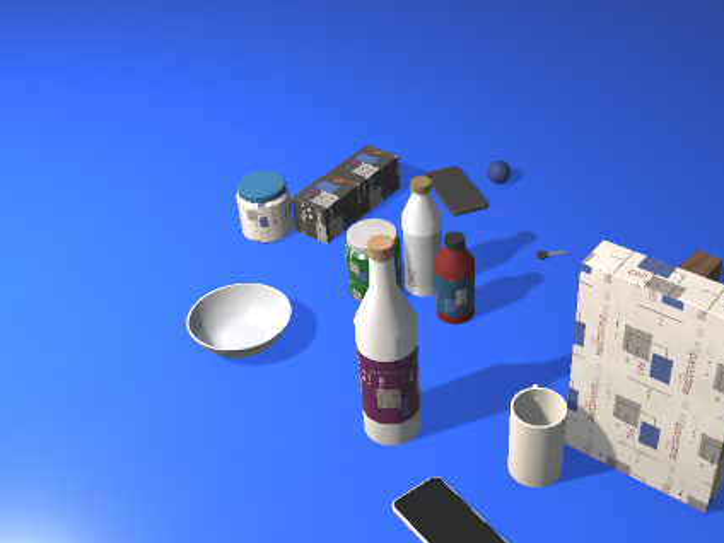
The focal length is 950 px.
Input: Say the depth of point (110, 361). [centimeters]
Output: 141.1 centimeters
Input: For this image, determine the depth of the bottle at (388, 352). [centimeters]
Output: 114.0 centimeters
Input: Can you tell if the mug at (533, 443) is closer to the camera than point (222, 356)? Answer yes or no.
Output: yes
